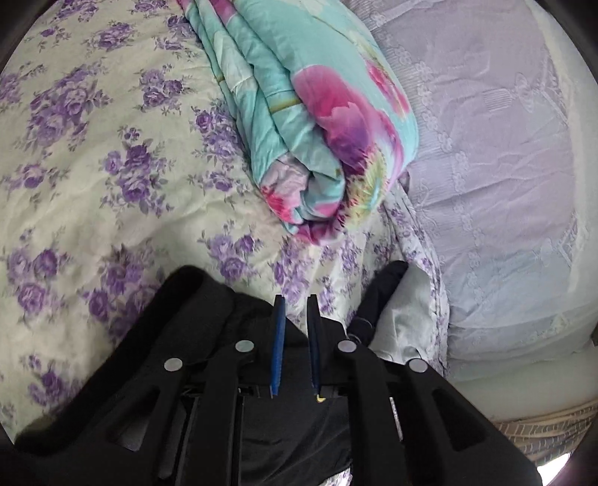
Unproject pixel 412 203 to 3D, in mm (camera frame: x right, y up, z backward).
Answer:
(314, 116, -558)

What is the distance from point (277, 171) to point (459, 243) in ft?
1.86

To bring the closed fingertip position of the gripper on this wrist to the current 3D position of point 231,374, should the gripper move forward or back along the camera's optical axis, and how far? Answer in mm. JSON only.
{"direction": "back", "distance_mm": 68}

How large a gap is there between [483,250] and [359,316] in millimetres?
428

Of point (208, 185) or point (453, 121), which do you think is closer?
point (208, 185)

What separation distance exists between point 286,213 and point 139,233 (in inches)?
5.12

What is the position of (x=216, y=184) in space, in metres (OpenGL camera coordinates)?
(-0.065, 0.051, -0.177)

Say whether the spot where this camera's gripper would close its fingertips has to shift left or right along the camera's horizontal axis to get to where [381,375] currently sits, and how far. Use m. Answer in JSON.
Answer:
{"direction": "right", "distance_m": 0.027}

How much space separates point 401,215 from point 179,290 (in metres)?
0.49

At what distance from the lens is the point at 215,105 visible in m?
0.17

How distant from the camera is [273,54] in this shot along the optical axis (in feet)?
0.50

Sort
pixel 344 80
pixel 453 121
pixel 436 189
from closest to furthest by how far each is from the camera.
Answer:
pixel 344 80
pixel 453 121
pixel 436 189

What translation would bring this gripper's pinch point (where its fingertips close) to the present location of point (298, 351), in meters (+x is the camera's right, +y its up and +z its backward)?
(0.002, -0.052, -0.045)

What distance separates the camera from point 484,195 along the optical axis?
0.42 metres

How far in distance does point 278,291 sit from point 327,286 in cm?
10.4

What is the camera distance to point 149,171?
0.13 meters

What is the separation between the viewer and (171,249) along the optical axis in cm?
14.4

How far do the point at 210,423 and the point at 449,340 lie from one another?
0.93 metres

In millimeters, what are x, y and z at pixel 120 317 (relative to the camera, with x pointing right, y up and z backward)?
(-112, -45, -109)

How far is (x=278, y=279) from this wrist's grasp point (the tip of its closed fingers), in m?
0.09

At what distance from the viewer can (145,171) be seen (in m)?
0.13

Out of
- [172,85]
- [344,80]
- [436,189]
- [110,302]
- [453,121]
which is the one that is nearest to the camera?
[110,302]

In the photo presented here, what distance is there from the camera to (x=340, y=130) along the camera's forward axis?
0.17 meters

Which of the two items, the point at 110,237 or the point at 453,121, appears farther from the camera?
the point at 453,121

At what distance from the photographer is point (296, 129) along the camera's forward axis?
0.18 meters

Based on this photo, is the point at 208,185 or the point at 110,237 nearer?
the point at 110,237

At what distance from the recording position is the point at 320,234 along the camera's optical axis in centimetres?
22.7
